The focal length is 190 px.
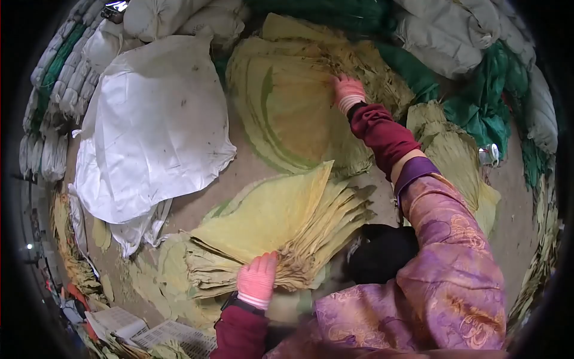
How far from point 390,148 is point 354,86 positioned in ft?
0.742

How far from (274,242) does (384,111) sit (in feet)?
1.352

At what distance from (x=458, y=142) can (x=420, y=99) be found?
24.9cm

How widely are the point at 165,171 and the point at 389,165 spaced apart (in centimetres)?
74.4

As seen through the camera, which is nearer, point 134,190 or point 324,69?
point 324,69

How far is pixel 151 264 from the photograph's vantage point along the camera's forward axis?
2.176ft

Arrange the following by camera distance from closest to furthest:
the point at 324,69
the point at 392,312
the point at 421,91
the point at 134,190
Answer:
the point at 392,312 < the point at 324,69 < the point at 421,91 < the point at 134,190

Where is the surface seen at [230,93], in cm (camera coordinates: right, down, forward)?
(-23.8, -33.4, 65.1)

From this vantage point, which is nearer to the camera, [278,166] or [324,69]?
[324,69]

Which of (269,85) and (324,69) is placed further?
(269,85)

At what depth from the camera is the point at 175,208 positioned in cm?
67.3

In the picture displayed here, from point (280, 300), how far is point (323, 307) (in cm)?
34.4

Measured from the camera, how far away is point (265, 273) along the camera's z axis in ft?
1.152

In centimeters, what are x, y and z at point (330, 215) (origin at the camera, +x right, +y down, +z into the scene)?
(9.8, 9.3, 43.5)

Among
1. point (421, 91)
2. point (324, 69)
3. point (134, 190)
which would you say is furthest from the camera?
point (134, 190)

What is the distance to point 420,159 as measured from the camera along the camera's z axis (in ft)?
0.855

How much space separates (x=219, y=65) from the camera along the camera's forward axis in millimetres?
659

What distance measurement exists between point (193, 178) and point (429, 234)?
71.6 cm

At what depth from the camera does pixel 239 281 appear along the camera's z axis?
338 mm

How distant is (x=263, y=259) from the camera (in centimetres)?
37.9

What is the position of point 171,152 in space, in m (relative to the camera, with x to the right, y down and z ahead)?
(-0.477, -0.098, 0.624)

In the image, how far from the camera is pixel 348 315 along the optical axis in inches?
6.94

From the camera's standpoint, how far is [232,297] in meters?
0.344
